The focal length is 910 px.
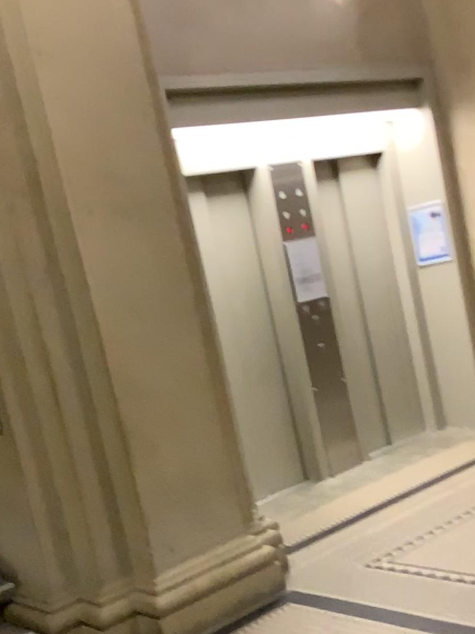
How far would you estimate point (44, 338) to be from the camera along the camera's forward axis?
3978mm

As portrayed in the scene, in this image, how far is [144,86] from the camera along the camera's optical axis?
166 inches

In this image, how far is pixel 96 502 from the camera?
3996 mm

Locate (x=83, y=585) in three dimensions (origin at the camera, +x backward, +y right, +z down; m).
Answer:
(-4.04, -0.70, 1.21)

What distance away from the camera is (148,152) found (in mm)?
4145

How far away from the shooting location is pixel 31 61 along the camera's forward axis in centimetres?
389

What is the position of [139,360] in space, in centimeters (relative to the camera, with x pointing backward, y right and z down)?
(-400, -43, 19)

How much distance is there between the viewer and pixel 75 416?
13.0ft

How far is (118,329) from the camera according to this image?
3949 mm

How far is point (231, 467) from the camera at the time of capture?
4319 mm

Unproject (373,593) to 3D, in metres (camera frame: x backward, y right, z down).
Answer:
(-3.97, 0.61, 1.23)

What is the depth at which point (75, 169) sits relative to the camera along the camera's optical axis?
389cm
